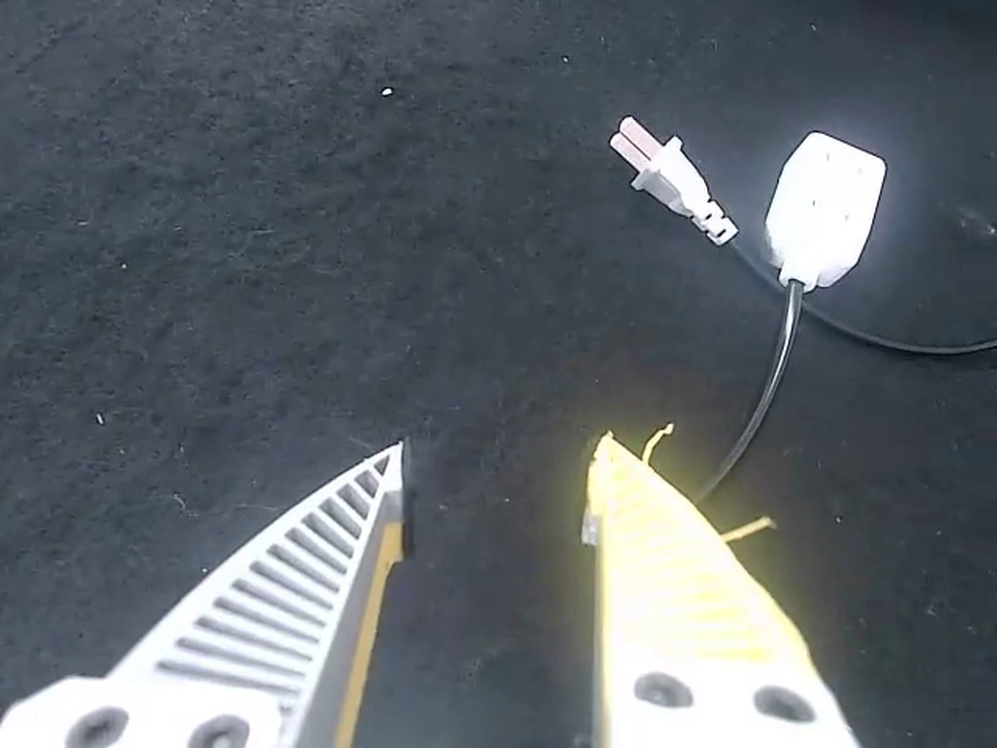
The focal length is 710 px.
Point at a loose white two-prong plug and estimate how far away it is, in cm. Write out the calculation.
Position in the image: (670, 173)
Edges: (615, 134), (720, 207)
Size in pixels = √((720 - 615)² + (207 - 134)²) = 128 px
Physical size ≈ 4.7 cm
Depth = focal length · physical size / size in pixels = 710 · 4.7 / 128 = 26.1 cm
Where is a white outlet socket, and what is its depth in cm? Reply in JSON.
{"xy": [826, 206], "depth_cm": 24.9}
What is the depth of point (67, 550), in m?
0.183
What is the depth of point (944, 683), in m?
0.198
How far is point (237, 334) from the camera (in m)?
0.216
